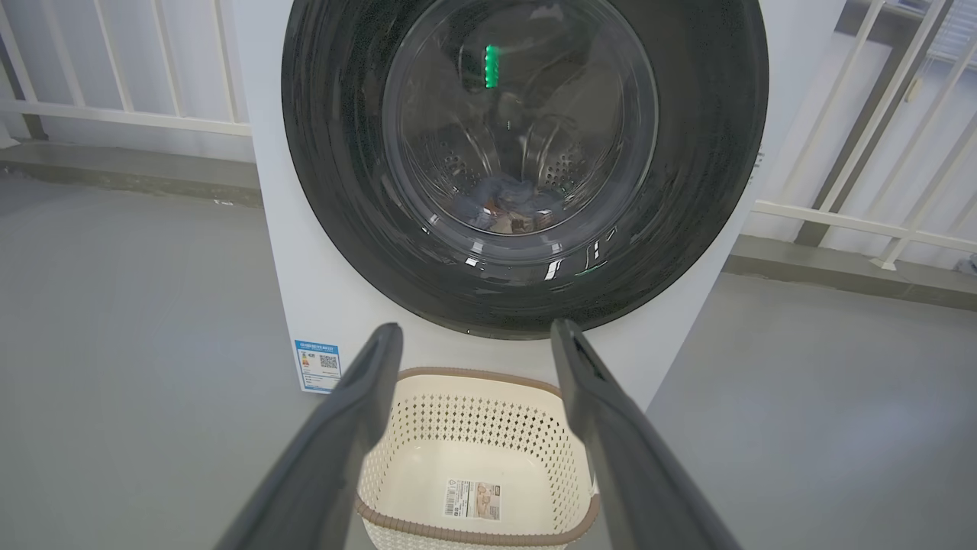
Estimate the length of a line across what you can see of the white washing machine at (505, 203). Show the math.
Actual size ~ 57.4 cm
Opposite edges: (264, 203), (751, 203)
Apparent size = 751 - 264 = 487 px
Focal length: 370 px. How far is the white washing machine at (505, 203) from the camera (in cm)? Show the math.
Distance = focal length * actual size / apparent size = 370 * 57.4 / 487 = 43.6 cm
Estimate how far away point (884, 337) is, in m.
1.062
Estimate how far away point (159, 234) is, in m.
0.974
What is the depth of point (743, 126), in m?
0.340
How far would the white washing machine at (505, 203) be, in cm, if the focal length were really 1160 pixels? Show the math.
Distance = focal length * actual size / apparent size = 1160 * 57.4 / 487 = 136.7 cm
